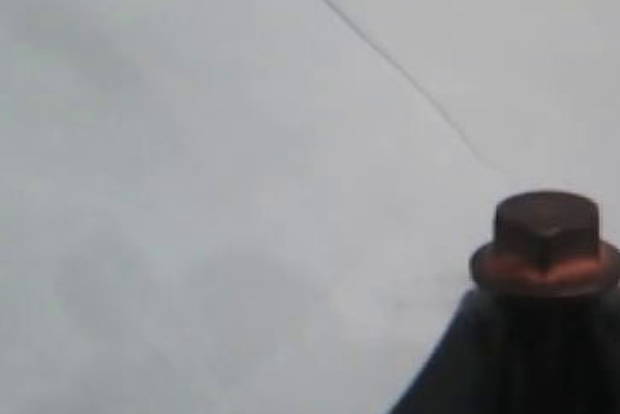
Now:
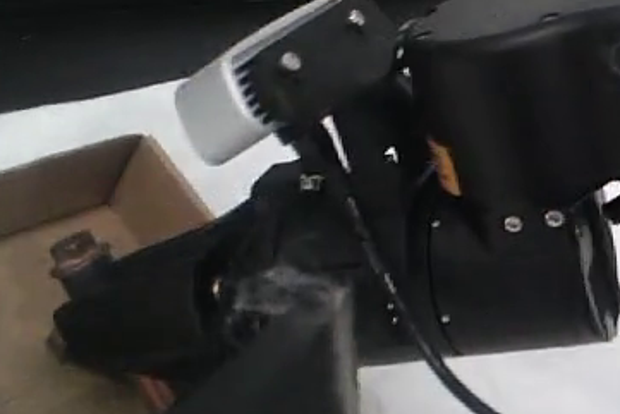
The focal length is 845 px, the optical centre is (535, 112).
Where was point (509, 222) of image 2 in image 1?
moved
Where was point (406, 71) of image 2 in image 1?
moved
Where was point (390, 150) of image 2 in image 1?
moved
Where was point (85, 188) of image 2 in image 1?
out of view
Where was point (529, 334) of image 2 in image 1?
moved
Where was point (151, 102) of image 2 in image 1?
out of view
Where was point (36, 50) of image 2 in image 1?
out of view
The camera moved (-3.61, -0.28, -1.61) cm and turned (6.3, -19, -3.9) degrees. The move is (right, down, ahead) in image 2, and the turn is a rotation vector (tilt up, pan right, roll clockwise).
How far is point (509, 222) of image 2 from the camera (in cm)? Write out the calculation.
Same point in image 1: it moved, so can't triangulate
Depth ≈ 23.1 cm
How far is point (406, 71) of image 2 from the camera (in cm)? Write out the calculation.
Same point in image 1: it moved, so can't triangulate
Depth ≈ 23.9 cm
